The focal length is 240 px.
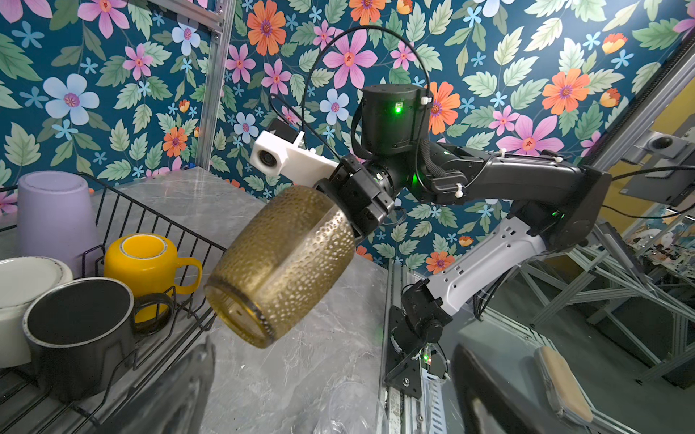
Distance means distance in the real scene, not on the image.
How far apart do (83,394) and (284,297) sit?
12.28 inches

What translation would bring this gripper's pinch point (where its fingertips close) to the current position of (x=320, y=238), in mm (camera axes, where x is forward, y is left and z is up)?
(55, 7, 40)

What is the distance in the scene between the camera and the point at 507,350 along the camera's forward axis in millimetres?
669

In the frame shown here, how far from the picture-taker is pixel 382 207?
21.5 centimetres

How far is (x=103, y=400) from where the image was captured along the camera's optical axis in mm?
281

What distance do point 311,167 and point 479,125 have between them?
57.3 cm

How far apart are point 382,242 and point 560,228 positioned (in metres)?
0.488

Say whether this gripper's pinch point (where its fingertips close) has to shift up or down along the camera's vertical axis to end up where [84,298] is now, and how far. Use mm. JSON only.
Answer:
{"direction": "down", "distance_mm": 26}

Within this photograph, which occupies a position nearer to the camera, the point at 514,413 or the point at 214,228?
the point at 514,413

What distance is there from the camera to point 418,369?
478 mm

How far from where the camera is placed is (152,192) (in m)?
0.619

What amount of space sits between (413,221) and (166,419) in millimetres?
747

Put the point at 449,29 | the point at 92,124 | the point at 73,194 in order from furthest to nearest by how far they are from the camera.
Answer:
the point at 449,29 → the point at 92,124 → the point at 73,194

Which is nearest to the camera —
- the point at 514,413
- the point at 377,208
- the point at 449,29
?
the point at 514,413

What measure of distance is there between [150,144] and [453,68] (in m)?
0.808

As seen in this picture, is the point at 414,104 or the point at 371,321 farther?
the point at 371,321

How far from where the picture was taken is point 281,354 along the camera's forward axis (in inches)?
16.61

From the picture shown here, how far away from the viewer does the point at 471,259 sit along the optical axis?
1.398ft

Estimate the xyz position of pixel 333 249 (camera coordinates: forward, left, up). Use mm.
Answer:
(154, 0, -18)

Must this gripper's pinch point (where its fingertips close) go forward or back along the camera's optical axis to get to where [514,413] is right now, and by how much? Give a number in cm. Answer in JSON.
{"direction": "back", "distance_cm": 2.4}

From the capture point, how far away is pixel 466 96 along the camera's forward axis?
608 millimetres

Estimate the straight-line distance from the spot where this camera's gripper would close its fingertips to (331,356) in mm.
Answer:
406

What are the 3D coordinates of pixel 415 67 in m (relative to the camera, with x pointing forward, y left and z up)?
(0.614, -0.208, 0.362)

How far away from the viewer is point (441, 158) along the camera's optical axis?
0.919 feet

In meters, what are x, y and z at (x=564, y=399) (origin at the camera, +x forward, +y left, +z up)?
(0.545, -0.524, -0.379)

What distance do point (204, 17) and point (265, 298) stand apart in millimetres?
767

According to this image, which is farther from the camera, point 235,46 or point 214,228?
point 235,46
